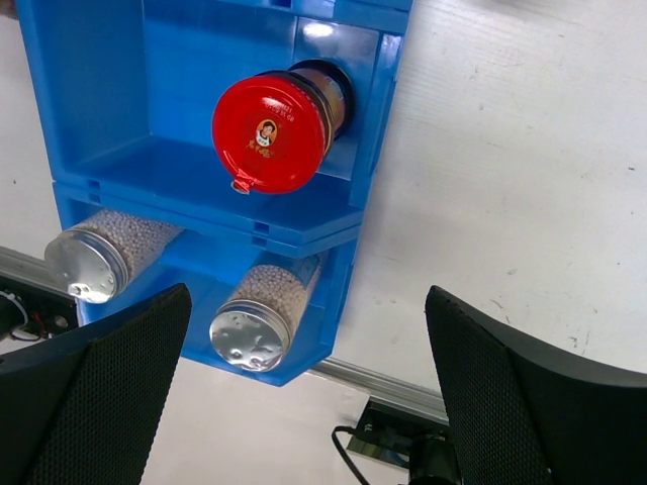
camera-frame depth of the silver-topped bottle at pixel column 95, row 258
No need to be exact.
27 centimetres

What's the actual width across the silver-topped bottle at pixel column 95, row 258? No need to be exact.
8 centimetres

